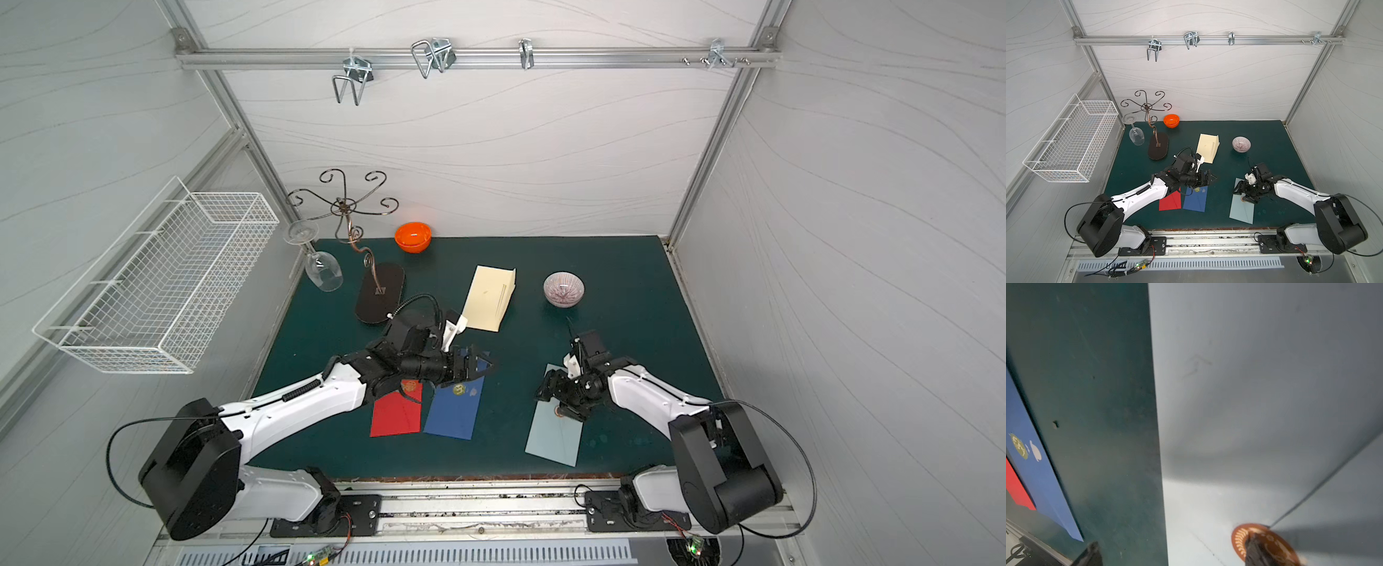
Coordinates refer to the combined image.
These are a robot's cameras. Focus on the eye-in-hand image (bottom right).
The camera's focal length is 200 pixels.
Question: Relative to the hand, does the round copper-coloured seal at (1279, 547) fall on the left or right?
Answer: The answer is right.

